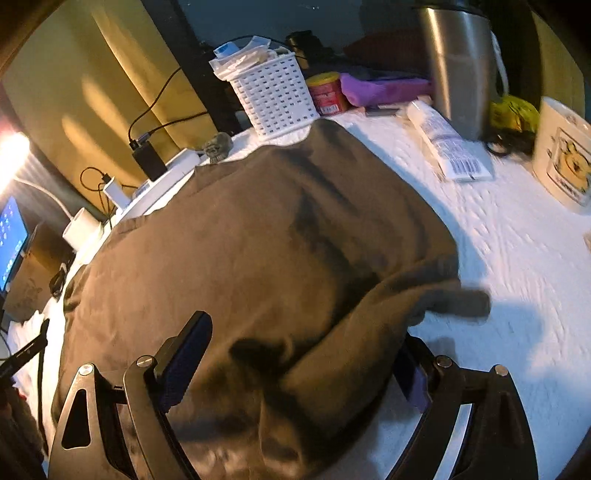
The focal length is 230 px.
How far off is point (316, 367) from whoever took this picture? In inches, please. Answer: approximately 3.9 inches
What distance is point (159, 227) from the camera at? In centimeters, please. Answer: approximately 25.4 centimeters
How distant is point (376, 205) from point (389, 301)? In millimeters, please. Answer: approximately 81 millimeters
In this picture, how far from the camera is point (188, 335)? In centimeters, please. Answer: approximately 8.9 centimeters
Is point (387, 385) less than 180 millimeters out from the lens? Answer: yes
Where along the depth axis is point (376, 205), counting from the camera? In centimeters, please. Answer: approximately 15.5 centimeters
